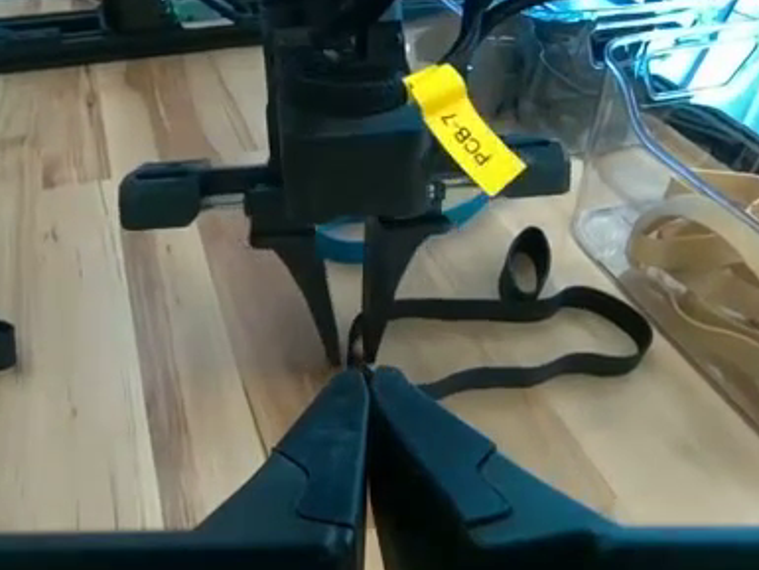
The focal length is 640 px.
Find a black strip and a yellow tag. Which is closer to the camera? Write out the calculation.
Black strip: pixel (521, 306), depth ≈ 31.9 cm
Yellow tag: pixel (464, 135), depth ≈ 21.0 cm
Compare the depths: 21.0 < 31.9
Closer: yellow tag
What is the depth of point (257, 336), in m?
0.32
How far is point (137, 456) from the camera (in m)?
0.26
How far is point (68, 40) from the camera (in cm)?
52.9
